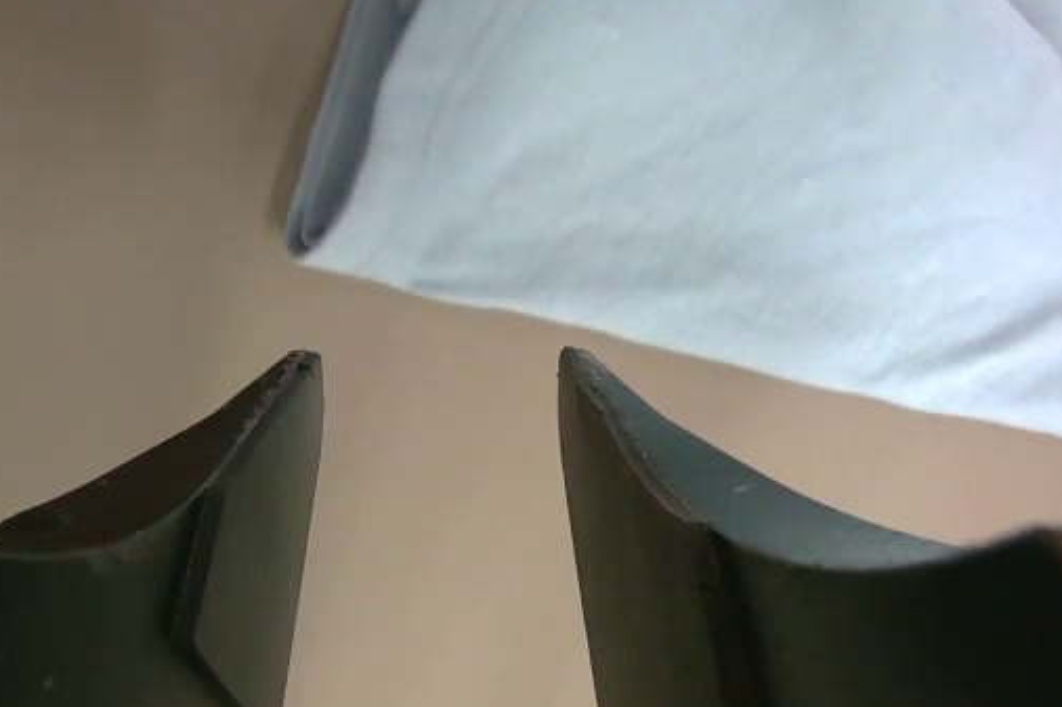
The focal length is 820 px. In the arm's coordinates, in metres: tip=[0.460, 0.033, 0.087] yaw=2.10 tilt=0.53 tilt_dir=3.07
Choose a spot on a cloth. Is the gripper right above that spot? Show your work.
Cloth: at (727, 93)
Going straight down, the gripper lands at: (360, 238)
Error right in the picture ≈ 0.098 m
Error up in the picture ≈ 0.029 m
Picture right, in the arm's axes = (cos(yaw), sin(yaw)) = (cos(2.10), sin(2.10)) = (-0.505, 0.863)
Picture up, in the arm's axes = (-sin(yaw), cos(yaw)) = (-0.863, -0.505)
Move = error right × picture right + error up × picture up = 0.098 × (-0.505, 0.863) + 0.029 × (-0.863, -0.505) = (-0.075, 0.070) m
New position = tip + move = (0.460, 0.033) + (-0.075, 0.070) = (0.385, 0.103) m
Length of the move = √((-0.075)² + 0.070²) = 0.103 m
Lined up (within 0.02 m)? 0.103 ≥ 0.02, so no
